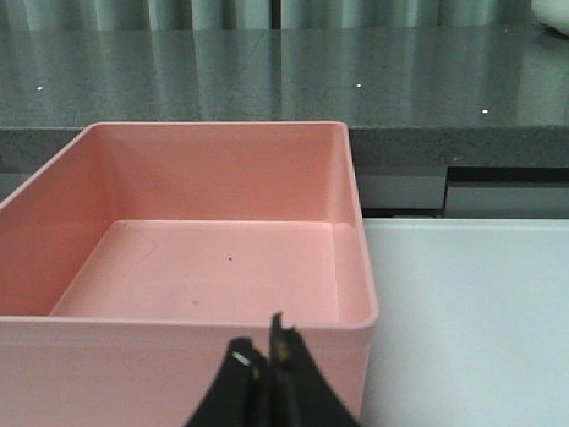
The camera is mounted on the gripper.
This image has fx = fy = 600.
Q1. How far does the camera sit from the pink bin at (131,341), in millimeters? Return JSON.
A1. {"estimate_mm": 289}

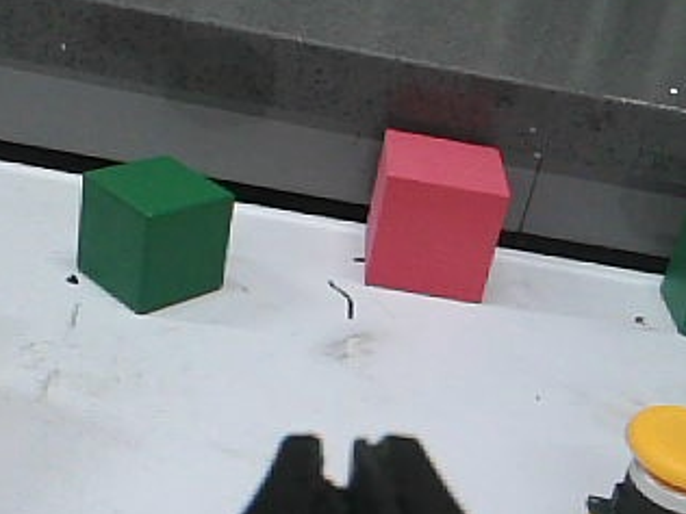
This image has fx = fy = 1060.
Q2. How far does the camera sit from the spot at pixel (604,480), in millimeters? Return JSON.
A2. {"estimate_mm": 414}

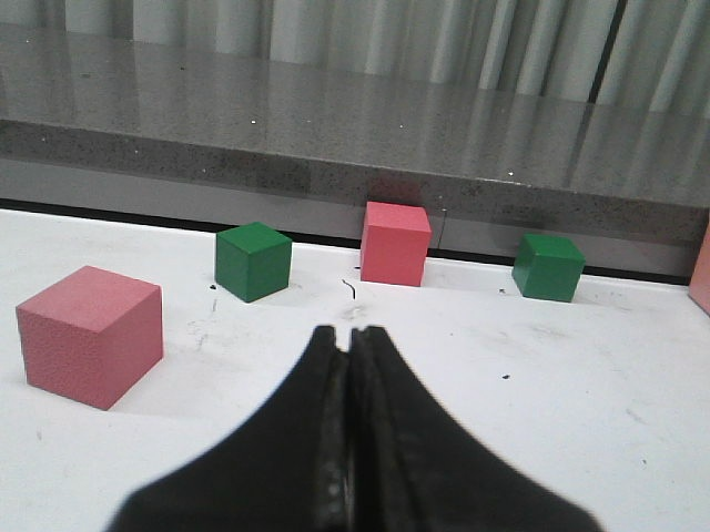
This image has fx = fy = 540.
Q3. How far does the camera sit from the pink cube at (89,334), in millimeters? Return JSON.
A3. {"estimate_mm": 315}

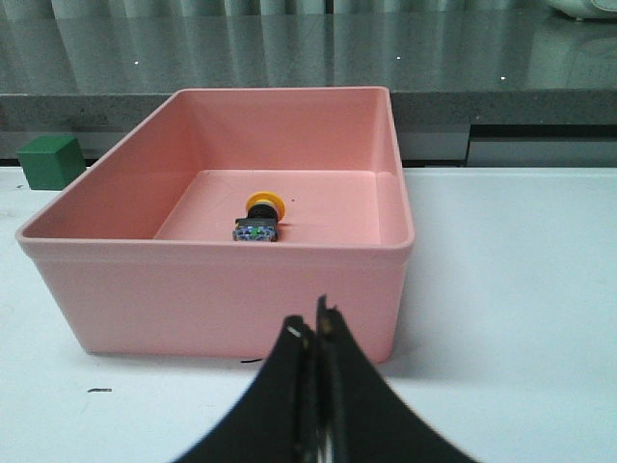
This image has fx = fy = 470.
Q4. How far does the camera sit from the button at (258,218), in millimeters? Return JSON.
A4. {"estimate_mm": 435}

